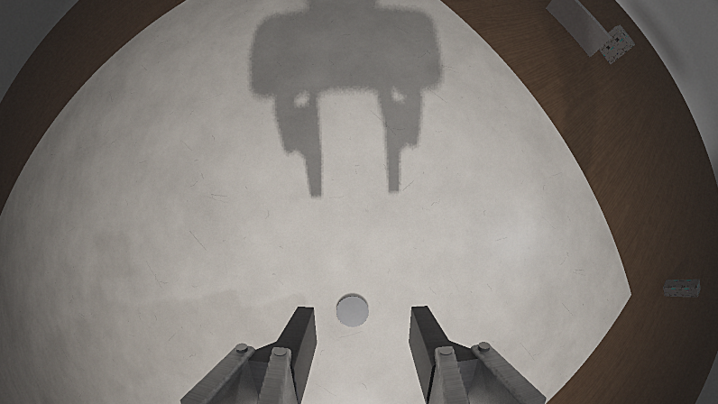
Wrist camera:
Query: I need the offset from my fingertips to the spot at x=126, y=129 along my own left/right, up/down and forward/back axes.
Result: 270 mm left, 139 mm up, 109 mm forward.
Query: I need the offset from my fingertips to the spot at x=306, y=145 along my own left/right, up/down and forward/back axes.
Result: 47 mm left, 99 mm up, 108 mm forward.
Query: Before grasping the spot at x=549, y=292, does the gripper need to go left? (Y/N)
Result: N.
Query: What is the Euclidean distance from the gripper fingertips to the coin at x=352, y=311?
Result: About 75 mm.
Query: Robot, how far forward along the approach axis is the spot at x=549, y=292 from your fingertips?
Result: About 79 mm.
